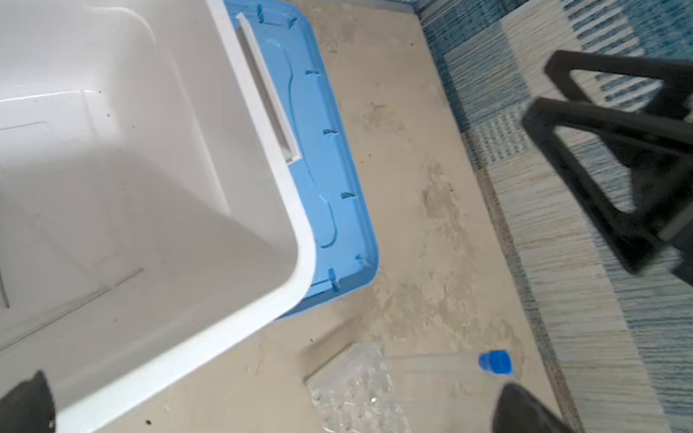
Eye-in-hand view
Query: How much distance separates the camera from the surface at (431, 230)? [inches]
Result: That's 25.3 in.
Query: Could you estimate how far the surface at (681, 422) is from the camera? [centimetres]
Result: About 69.1 cm.
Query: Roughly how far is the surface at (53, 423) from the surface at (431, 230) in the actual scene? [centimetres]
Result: roughly 57.5 cm
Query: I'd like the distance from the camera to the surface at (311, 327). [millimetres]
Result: It's roughly 472 mm from the lens.
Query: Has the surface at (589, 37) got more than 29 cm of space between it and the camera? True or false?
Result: true
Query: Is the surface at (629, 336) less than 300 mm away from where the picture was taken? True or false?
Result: false
